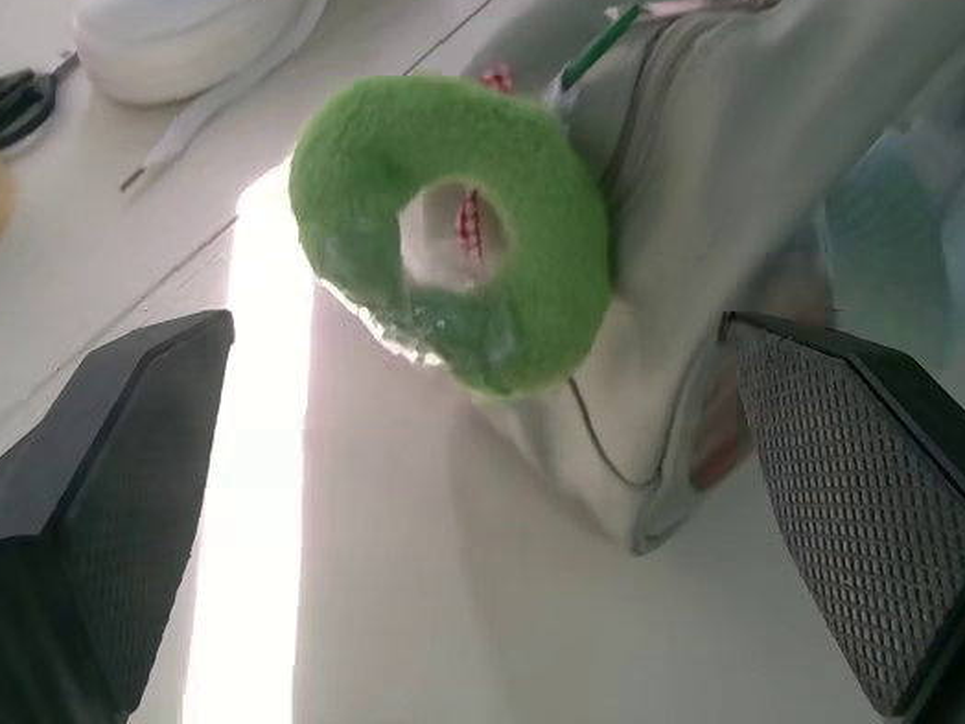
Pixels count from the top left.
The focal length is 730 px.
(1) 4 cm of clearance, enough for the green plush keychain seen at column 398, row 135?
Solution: No
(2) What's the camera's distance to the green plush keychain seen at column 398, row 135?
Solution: 13.6 cm
